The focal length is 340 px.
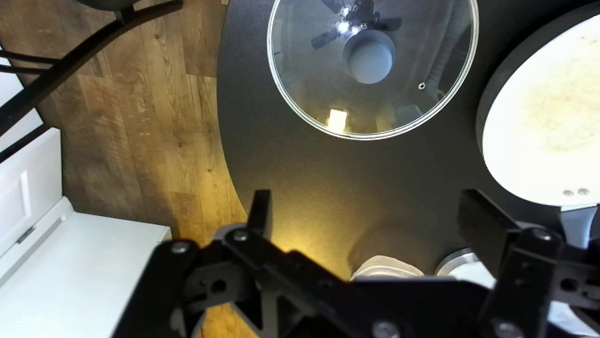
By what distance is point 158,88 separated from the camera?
1.374 metres

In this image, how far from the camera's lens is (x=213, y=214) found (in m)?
1.750

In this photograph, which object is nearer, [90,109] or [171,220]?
[90,109]

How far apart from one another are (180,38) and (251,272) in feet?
4.340

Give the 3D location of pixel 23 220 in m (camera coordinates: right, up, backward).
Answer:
(-1.363, -0.249, -1.682)

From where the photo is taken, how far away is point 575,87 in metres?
0.443

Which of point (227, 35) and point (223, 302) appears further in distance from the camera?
point (227, 35)

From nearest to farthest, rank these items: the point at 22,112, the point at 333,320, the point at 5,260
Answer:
the point at 333,320, the point at 22,112, the point at 5,260

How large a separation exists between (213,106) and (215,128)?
0.340 feet

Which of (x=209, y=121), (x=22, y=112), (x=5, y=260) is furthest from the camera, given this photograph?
(x=5, y=260)

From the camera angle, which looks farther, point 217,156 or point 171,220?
point 171,220

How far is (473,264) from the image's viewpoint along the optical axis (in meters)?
0.635

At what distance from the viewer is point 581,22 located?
34.7 cm

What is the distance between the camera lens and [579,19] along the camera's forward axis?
352 mm

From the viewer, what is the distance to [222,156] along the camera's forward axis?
4.997 feet

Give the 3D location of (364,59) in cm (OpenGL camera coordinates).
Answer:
(7.3, 12.9, -40.0)

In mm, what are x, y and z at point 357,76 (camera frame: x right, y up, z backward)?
(67, 112, -413)

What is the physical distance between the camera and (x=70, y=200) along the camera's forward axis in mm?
1888

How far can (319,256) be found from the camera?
0.704 meters

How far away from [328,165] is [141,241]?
1583 mm

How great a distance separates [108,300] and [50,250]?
0.471 meters

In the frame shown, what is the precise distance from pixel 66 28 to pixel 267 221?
5.313 feet

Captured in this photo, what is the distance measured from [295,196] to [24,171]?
1530 millimetres
